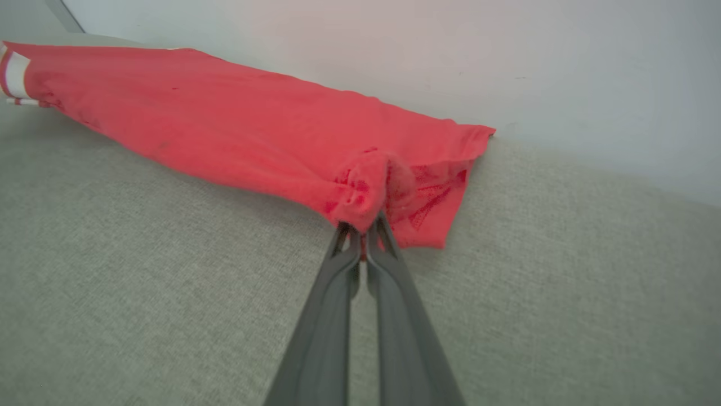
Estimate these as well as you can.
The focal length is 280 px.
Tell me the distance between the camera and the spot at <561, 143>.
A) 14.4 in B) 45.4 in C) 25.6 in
A) 14.4 in
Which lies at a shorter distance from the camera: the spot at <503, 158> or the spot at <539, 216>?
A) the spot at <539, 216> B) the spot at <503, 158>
A) the spot at <539, 216>
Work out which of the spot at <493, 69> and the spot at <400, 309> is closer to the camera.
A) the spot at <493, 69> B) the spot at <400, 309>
B) the spot at <400, 309>
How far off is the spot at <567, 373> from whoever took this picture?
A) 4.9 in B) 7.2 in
A) 4.9 in
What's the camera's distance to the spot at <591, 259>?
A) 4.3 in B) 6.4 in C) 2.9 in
B) 6.4 in
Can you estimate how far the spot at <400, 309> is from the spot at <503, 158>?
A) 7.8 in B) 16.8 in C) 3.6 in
A) 7.8 in
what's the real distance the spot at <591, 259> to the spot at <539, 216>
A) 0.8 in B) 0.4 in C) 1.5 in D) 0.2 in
C) 1.5 in
